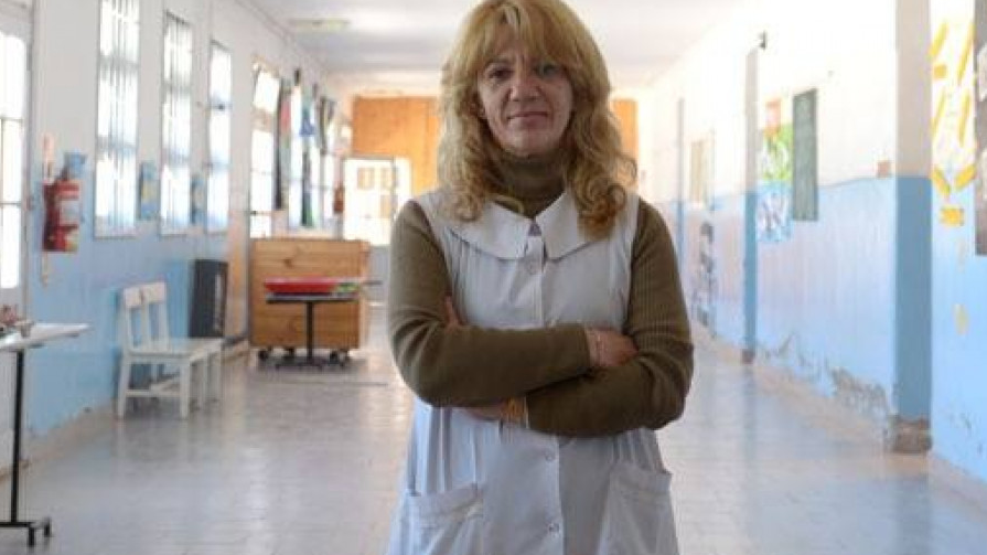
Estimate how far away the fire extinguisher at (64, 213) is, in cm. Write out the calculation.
Endpoints: (63, 174), (61, 253)
Real size ≈ 40.6 cm
Apparent size = √((63 − 61)² + (253 − 174)²) = 79 px
Focal length ≈ 1360 px
Depth = focal length × real size ÷ apparent size = 1360 × 40.6 ÷ 79 = 698.9 cm
